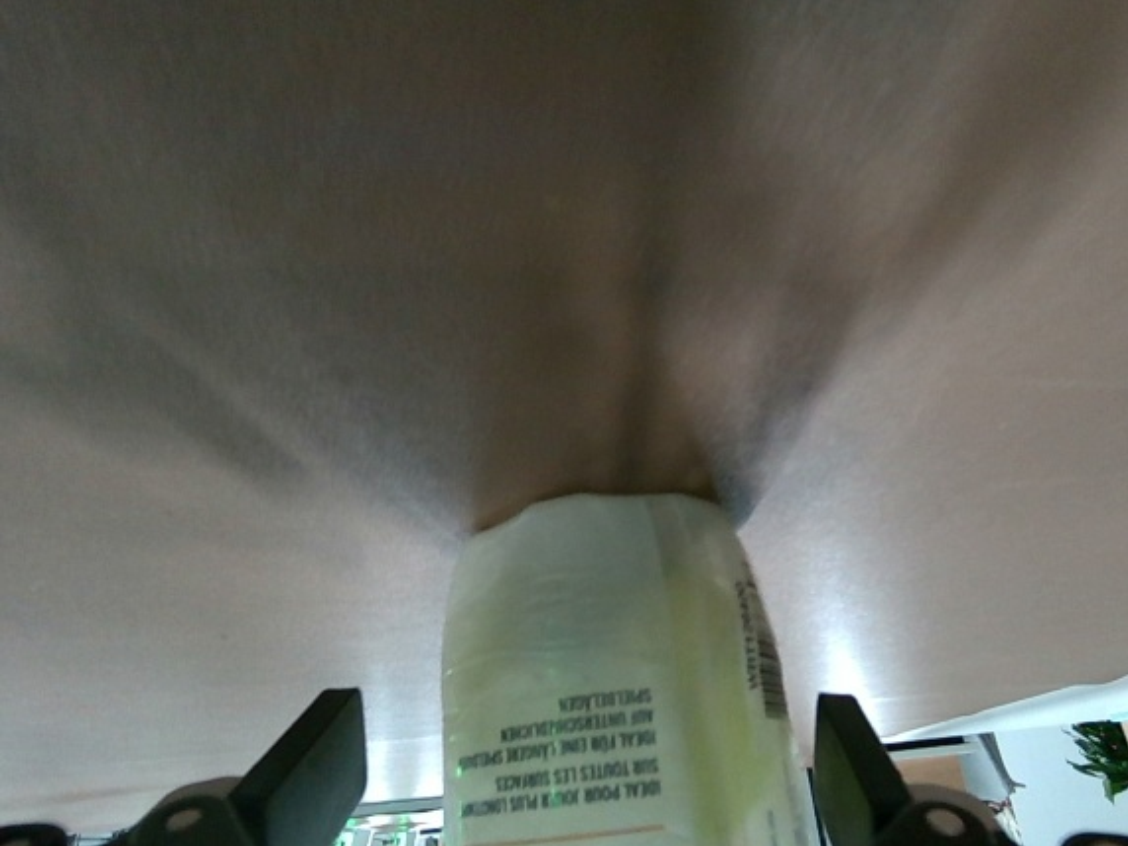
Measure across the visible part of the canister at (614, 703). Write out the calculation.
Actual size ≈ 6.7 cm
Edges: (442, 703), (783, 703)
Size in pixels = 783 - 442 = 341 px
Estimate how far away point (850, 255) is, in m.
0.097
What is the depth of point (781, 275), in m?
0.099
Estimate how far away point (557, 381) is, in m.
0.118
